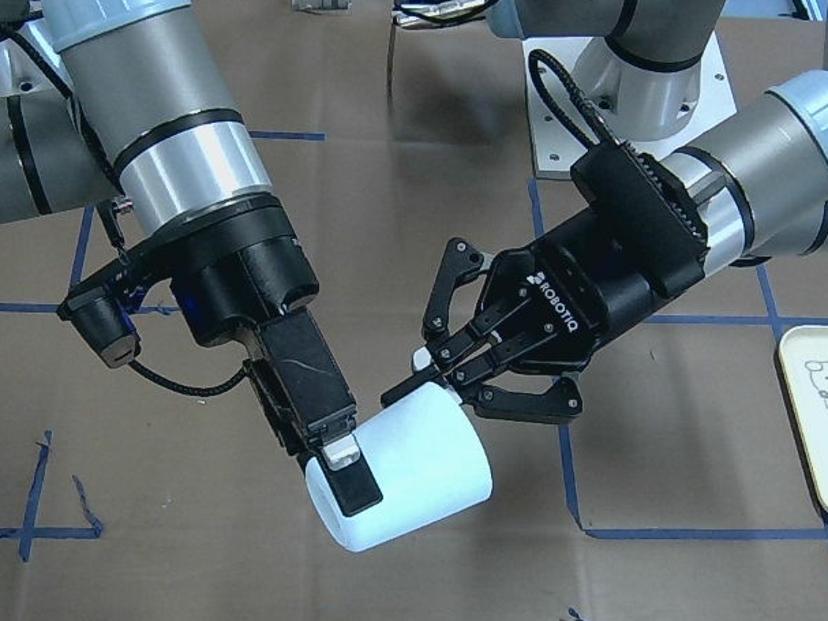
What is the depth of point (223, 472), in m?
0.874
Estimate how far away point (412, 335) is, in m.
0.961
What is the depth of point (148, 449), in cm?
89.1
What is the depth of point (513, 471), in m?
0.894
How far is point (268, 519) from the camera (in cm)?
85.8
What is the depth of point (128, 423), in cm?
90.0
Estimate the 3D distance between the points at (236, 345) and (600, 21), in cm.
49.5
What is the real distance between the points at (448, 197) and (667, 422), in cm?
34.4
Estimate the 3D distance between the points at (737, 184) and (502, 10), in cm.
48.8
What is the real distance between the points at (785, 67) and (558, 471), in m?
0.659
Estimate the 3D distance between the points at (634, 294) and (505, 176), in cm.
57.2
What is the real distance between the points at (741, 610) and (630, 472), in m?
0.155
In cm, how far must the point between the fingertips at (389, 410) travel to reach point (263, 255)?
11.6
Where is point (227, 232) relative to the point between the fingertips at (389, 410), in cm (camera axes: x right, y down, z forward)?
-8.4, -9.3, -5.3
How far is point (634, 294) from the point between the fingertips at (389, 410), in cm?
15.4
